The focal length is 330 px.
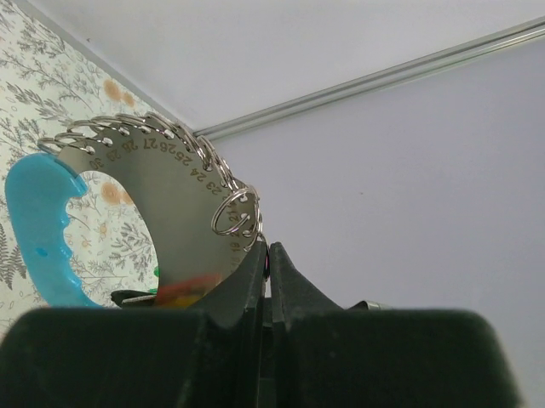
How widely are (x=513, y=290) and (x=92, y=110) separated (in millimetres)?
799

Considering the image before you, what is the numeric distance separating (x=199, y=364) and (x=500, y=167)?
0.762 m

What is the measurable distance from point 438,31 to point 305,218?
47.2 centimetres

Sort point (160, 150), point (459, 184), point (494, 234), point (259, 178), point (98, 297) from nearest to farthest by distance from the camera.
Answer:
point (160, 150)
point (98, 297)
point (494, 234)
point (459, 184)
point (259, 178)

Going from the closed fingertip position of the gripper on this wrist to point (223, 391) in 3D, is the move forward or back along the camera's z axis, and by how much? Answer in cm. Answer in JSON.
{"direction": "back", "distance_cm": 9.8}

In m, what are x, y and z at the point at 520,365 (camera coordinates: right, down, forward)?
(0.416, 0.267, 0.553)

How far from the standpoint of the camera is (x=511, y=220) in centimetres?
61.2

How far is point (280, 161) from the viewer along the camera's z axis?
0.817 metres

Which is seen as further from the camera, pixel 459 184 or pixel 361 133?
pixel 361 133

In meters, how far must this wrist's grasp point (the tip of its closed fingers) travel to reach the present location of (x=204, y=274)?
0.034

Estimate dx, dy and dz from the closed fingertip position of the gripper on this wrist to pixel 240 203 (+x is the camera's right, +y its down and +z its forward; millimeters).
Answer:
(-12, -21, 1)

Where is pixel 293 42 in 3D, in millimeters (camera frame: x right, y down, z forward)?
(37, -323, 642)

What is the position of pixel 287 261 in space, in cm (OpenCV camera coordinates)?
(0.5, 1.9, 12.0)

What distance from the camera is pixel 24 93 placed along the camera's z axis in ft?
1.464

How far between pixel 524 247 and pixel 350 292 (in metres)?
0.327

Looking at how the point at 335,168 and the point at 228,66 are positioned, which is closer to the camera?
the point at 228,66

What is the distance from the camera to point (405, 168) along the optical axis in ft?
2.318

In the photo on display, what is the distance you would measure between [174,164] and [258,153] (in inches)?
27.79

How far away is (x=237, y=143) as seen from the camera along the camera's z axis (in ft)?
2.875

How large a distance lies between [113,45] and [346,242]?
1.940ft

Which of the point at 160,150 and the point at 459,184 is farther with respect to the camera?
the point at 459,184

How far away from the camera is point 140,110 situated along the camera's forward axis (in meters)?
0.677

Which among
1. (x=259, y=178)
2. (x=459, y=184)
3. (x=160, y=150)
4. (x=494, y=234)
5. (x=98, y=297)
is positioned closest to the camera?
(x=160, y=150)

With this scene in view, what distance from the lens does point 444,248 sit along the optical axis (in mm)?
643

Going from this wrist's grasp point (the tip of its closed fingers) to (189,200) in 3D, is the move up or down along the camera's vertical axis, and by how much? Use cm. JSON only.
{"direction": "up", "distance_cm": 2.2}

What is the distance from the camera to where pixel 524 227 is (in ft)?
1.974

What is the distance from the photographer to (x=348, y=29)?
2.060ft
